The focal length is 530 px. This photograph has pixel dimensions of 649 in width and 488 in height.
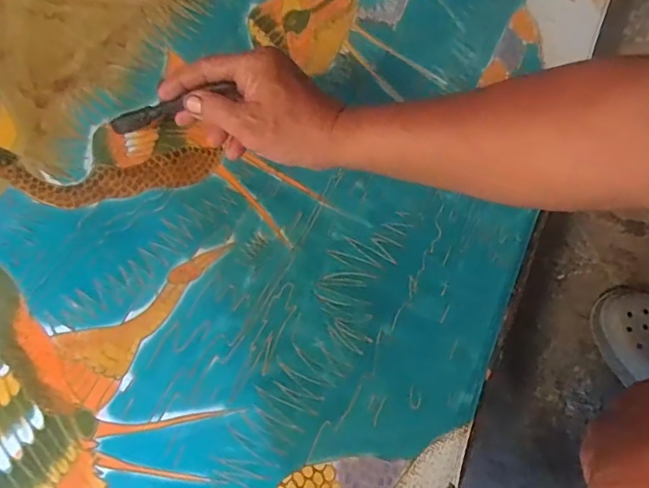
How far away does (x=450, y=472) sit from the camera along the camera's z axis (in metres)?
0.467

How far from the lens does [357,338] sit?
1.602 ft

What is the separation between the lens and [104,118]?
48.3 centimetres

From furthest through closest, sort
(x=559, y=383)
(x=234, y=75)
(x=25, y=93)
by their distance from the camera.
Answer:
(x=559, y=383)
(x=25, y=93)
(x=234, y=75)

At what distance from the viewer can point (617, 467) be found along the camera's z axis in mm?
259

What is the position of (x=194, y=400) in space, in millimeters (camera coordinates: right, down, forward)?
(-106, 127, 428)

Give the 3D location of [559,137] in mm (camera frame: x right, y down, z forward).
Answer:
(144, -65, 323)

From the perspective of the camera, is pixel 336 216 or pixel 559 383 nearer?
pixel 336 216

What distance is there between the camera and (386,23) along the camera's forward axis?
0.625m

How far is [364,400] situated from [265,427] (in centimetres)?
9.2

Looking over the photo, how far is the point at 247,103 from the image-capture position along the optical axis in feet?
1.307

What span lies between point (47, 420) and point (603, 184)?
1.377ft

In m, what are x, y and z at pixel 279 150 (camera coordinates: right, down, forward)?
(-0.034, -0.071, 0.399)

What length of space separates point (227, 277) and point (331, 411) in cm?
15.0

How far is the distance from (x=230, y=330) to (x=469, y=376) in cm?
23.0

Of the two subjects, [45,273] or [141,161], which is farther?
[141,161]

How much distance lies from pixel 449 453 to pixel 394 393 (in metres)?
0.072

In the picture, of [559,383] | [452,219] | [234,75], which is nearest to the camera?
[234,75]

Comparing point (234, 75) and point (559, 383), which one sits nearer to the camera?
point (234, 75)

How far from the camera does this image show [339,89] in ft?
1.909

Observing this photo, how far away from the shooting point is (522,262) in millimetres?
560

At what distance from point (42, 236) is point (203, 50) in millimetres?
248

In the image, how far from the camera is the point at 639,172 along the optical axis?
1.034ft
